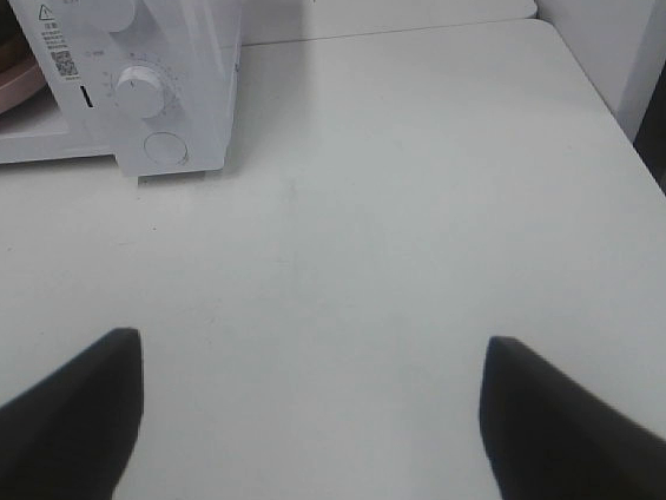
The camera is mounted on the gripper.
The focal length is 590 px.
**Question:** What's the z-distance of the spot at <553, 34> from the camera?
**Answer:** The distance from the camera to the spot at <553, 34> is 65.3 centimetres.

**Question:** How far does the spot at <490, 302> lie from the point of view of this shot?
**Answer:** The spot at <490, 302> has a depth from the camera of 43.3 centimetres.

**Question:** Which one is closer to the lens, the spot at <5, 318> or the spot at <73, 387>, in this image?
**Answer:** In the depth comparison of the spot at <5, 318> and the spot at <73, 387>, the closer one is the spot at <73, 387>.

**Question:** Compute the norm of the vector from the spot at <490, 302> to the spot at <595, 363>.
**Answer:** The real-world distance between the spot at <490, 302> and the spot at <595, 363> is approximately 7.7 centimetres.

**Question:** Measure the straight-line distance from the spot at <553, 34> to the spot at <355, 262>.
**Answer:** In the real scene, the spot at <553, 34> and the spot at <355, 262> are separated by 38.5 centimetres, point to point.

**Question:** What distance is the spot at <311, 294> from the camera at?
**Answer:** In this image, the depth of the spot at <311, 294> is roughly 44.8 centimetres.

